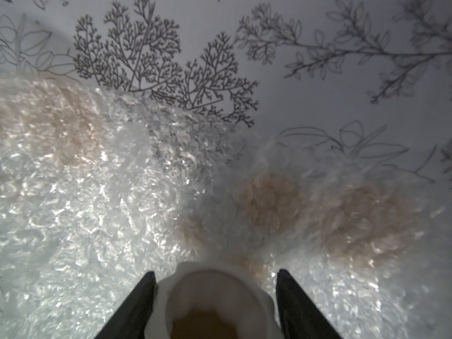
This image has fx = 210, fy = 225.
(1) Q: lateral offset of the bubble wrap at 125,186 from the end effector's fingertips.
Solution: 1.8 inches left
(2) How far ahead, along the approach direction, is the bubble wrap at 125,186 from the gripper fingers?
Solution: 1.1 inches
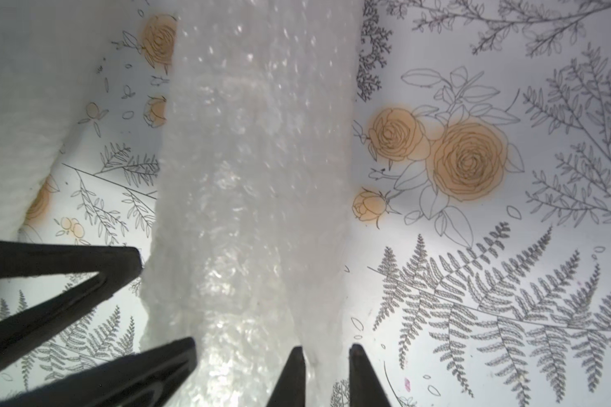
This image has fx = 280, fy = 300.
(3) Q: lateral offset of the bubble wrap at 21,14 from the end effector's fingertips.
Solution: 5.3 inches left
(4) How far ahead, along the approach direction, is the bubble wrap at 21,14 from the gripper fingers?
Solution: 3.1 inches
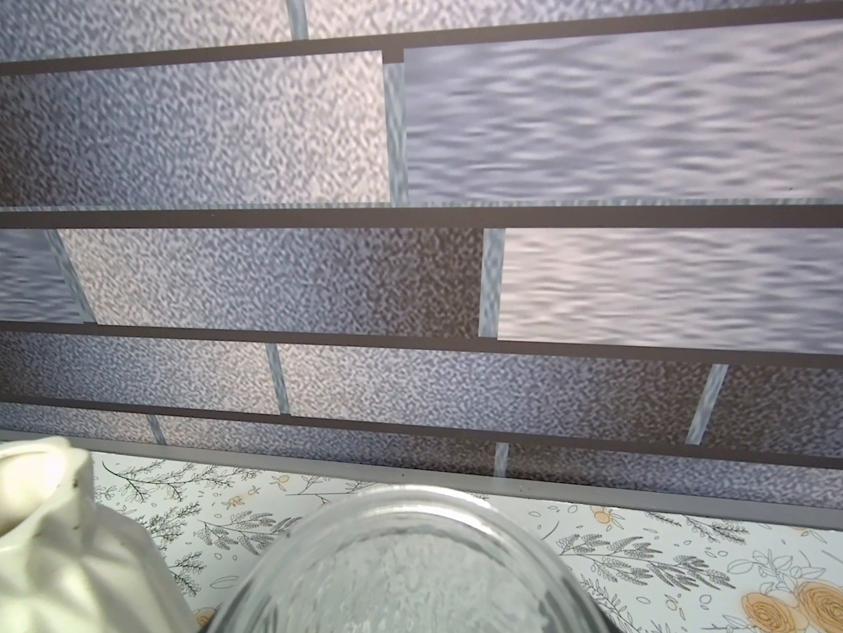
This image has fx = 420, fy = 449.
(5) Q: lateral offset of the vase from the end effector's fingertips.
Solution: 4.1 inches left
(6) How far ahead, along the approach direction, is the vase from the gripper fingers?
Solution: 0.7 inches
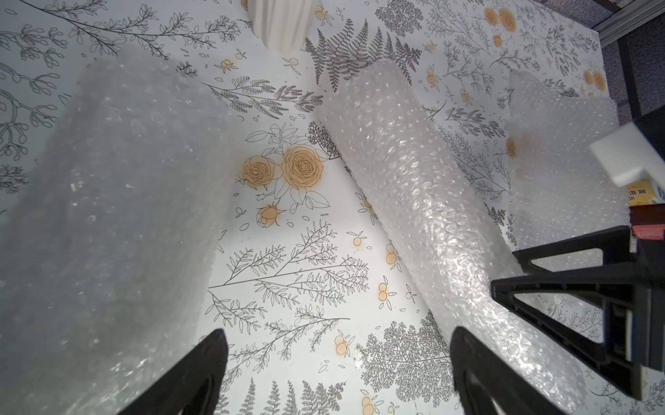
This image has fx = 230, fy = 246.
(7) Q: lateral offset of the bubble wrap at 440,227 from the end effector's fingertips.
Solution: 3.4 inches right
(8) How far ahead, along the approach direction, is the bubble wrap at 440,227 from the gripper fingers?
Solution: 4.0 inches
